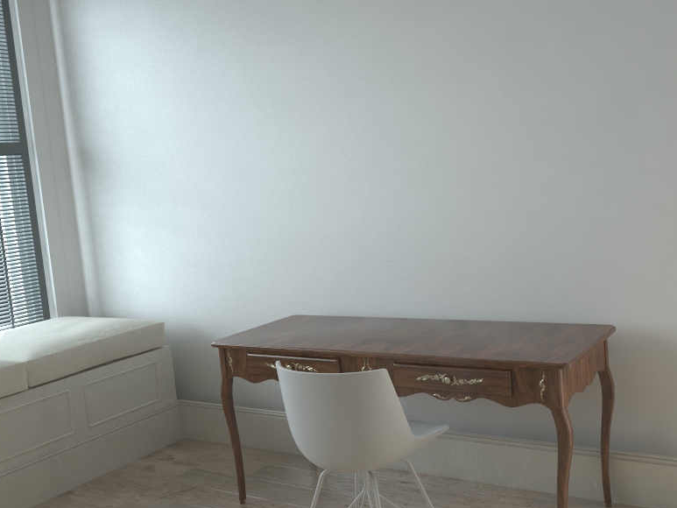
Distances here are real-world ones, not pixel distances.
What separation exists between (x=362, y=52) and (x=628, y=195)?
1.24 metres

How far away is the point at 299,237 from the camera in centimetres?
354

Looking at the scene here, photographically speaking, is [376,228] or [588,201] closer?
[588,201]

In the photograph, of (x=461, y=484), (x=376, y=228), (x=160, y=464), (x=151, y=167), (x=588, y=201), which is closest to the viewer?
(x=588, y=201)

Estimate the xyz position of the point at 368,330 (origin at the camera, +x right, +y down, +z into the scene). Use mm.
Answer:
(116, 295, 2993)

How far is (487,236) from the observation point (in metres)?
3.02

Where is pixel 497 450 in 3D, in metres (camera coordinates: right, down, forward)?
(0.62, 0.77, 3.02)

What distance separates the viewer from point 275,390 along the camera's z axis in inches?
148

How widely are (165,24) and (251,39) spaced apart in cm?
55

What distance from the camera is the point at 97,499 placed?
3334 millimetres

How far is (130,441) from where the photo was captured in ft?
12.3

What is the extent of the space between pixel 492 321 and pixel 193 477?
1512 mm

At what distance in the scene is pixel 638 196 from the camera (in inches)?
105

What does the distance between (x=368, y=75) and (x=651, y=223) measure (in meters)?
1.29

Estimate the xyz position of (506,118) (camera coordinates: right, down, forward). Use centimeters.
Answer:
(64, -51, 291)

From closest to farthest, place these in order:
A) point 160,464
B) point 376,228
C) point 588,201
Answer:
point 588,201 → point 376,228 → point 160,464

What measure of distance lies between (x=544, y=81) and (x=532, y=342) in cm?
97

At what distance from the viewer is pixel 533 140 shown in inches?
113

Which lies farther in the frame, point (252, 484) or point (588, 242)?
point (252, 484)

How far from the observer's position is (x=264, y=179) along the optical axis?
11.8 feet

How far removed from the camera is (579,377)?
2.43 meters

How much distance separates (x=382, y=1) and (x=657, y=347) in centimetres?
171

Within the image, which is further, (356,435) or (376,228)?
(376,228)
